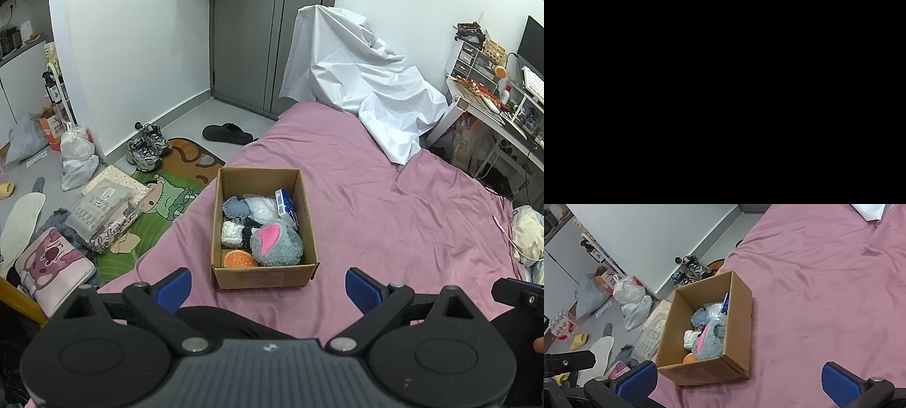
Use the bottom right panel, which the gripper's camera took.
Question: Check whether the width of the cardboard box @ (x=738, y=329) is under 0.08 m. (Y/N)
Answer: N

